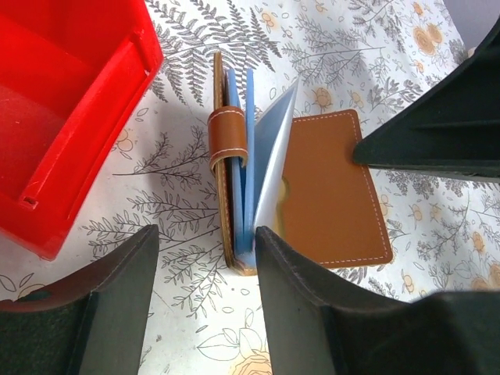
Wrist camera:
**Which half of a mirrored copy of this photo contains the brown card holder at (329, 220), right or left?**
Left.

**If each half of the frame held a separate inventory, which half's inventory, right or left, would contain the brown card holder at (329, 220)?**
Right.

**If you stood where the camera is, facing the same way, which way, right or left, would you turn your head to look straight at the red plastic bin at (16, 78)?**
Left.

